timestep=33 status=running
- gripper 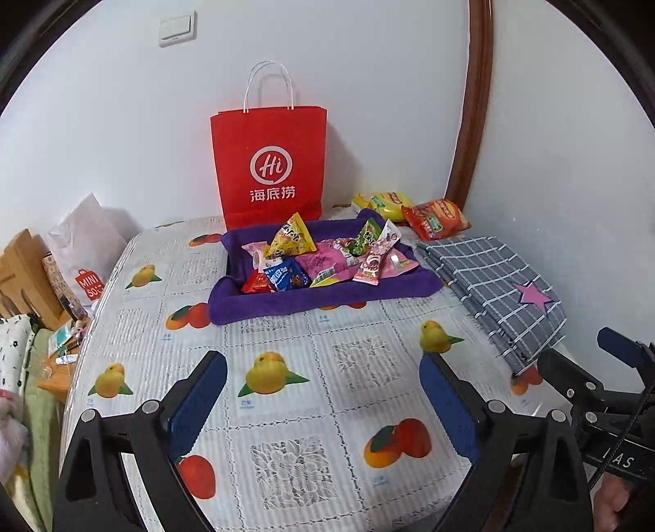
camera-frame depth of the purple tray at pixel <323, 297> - 14.7 inches
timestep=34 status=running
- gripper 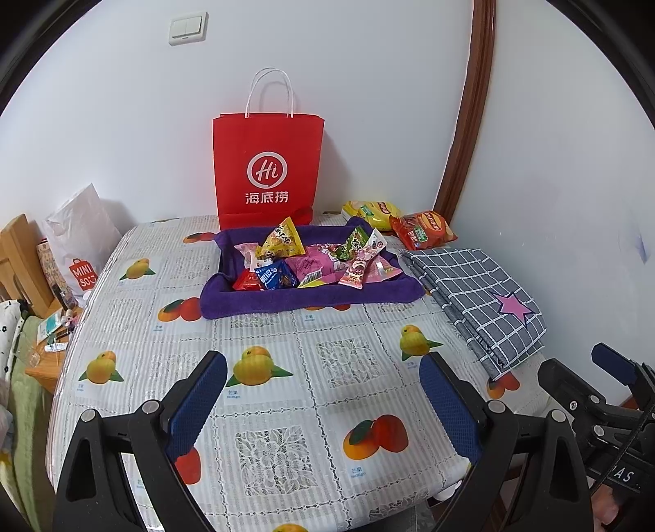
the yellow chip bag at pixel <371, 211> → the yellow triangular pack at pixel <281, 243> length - 11.8 inches
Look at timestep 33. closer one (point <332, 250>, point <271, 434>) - Point <271, 434>
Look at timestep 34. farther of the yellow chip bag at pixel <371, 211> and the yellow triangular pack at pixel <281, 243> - The yellow chip bag
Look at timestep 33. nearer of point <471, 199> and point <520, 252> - Point <520, 252>
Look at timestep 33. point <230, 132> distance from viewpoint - 15.2 inches
